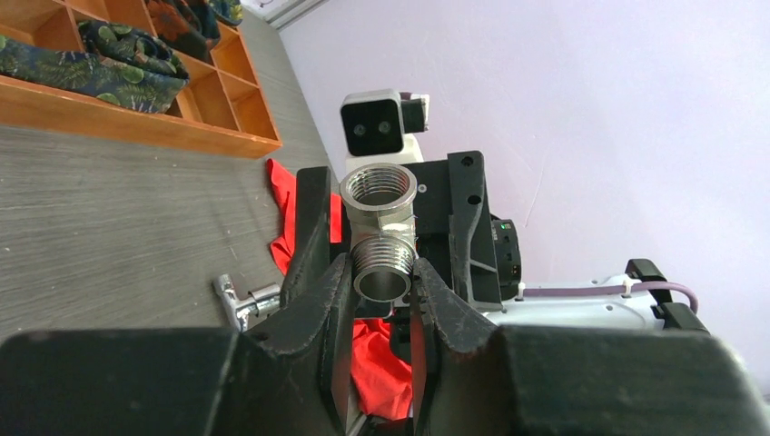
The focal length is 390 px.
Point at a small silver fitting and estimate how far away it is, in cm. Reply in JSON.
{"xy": [378, 188], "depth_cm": 14.0}
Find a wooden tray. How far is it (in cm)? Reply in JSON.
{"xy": [38, 109], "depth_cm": 27.8}
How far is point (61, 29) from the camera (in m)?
0.309
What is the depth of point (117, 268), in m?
0.313
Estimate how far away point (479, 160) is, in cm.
24.6
